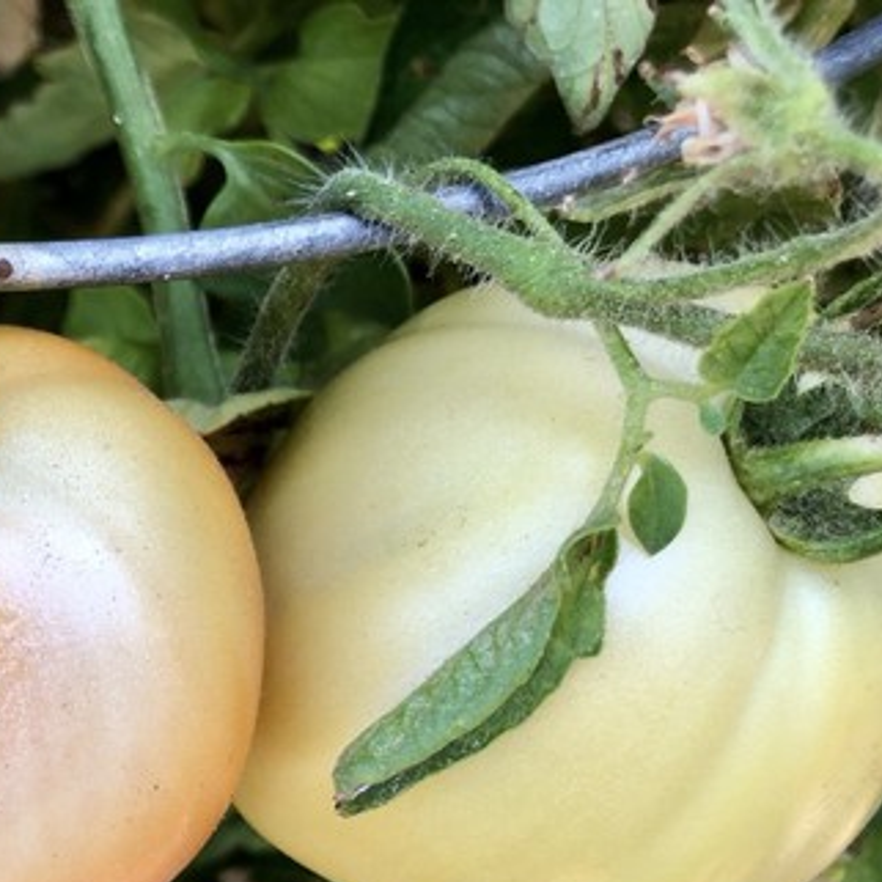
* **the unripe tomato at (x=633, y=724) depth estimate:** 0.300 m
